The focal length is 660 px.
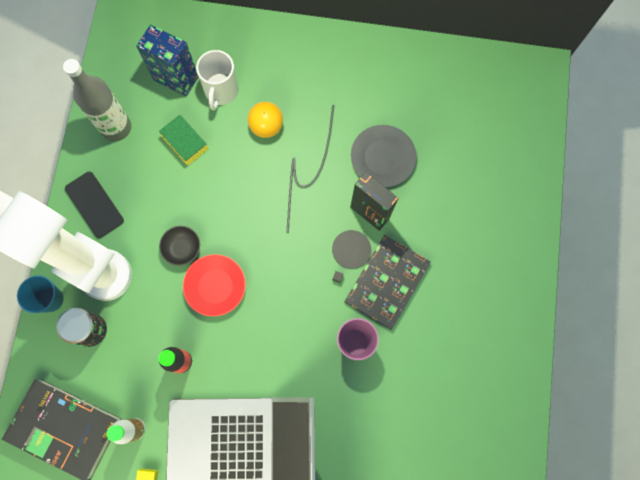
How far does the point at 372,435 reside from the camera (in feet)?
4.688

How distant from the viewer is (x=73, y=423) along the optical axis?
139.3 centimetres

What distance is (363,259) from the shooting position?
151.3 centimetres

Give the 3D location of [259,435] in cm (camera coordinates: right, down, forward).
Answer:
(-13.0, 42.0, 141.4)

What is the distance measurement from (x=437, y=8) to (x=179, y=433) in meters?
1.133

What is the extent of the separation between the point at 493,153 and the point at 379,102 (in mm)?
302

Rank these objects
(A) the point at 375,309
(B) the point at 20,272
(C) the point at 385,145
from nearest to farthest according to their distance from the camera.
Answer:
1. (A) the point at 375,309
2. (C) the point at 385,145
3. (B) the point at 20,272

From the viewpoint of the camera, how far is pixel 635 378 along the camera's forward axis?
2.067 metres

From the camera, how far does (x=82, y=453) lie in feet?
4.525

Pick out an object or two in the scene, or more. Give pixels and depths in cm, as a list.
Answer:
- plate (384,154): 157.2 cm
- coaster (351,249): 151.8 cm

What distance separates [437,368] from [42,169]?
1.496 metres

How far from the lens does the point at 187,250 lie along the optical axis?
1513 millimetres

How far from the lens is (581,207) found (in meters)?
2.193

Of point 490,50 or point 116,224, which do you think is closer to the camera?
point 116,224

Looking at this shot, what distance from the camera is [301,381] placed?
145.3 cm

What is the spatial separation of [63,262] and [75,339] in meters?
0.242

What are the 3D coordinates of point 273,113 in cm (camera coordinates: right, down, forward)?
(-10.7, -29.2, 151.9)

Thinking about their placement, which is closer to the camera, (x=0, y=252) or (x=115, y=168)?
(x=115, y=168)
